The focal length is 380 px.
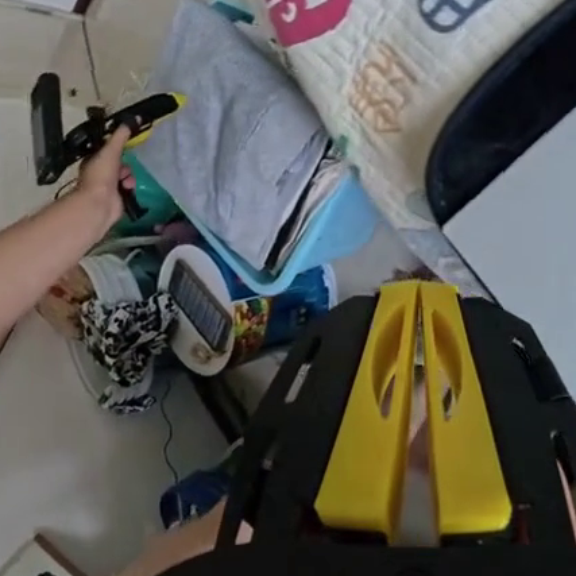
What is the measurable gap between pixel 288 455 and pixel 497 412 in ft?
0.143

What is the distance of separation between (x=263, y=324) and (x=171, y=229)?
46.5cm

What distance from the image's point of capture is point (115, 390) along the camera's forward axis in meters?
0.818

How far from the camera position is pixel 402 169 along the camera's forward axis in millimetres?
255

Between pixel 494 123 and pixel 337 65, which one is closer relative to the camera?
pixel 494 123

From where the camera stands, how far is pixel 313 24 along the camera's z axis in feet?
0.850

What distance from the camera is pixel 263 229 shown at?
0.550 meters

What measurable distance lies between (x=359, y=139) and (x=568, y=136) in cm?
16.3

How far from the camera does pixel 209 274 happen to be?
65.8 cm

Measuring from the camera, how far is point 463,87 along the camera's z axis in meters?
0.192

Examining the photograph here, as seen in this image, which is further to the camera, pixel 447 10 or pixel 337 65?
pixel 337 65

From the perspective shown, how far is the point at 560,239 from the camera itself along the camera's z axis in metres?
0.156

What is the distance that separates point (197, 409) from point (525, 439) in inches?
44.73

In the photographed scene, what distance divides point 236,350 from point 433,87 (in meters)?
0.543

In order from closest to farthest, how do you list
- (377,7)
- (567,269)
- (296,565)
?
(296,565), (567,269), (377,7)

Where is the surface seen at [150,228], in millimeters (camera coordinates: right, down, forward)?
(-404, -166, 1096)

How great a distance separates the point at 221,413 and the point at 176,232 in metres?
0.525

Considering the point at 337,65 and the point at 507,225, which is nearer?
the point at 507,225

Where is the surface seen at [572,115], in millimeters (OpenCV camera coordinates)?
(138, -92, 142)

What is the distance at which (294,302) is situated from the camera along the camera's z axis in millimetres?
770

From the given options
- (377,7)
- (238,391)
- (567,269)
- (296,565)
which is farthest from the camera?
(238,391)

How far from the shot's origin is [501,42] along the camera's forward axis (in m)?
0.166

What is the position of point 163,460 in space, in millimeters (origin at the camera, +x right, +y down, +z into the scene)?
(-354, 442, 959)
